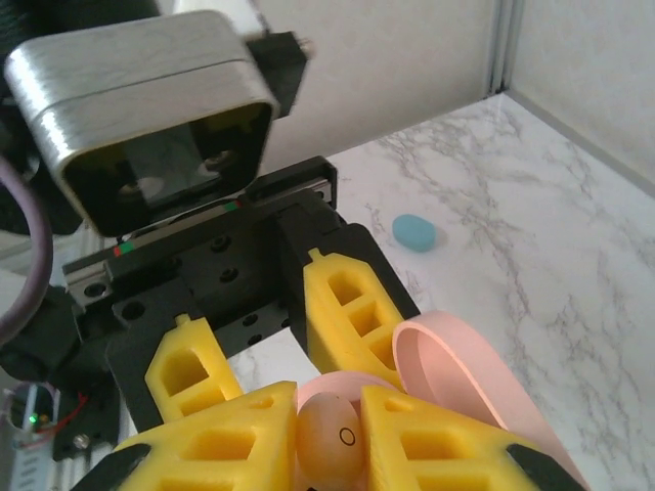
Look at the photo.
Q: Guess how far point [587, 24] is from the lens.
A: 0.555m or so.
Q: Using depth, how far is point [517, 275] from point [536, 469]?
A: Just about 0.470m.
Q: How far is point [277, 394] from point [68, 122]?
A: Somewhere around 0.063m.
Q: Could you figure out which of point [325, 395] and point [536, 469] is farther away?
A: That would be point [325, 395].
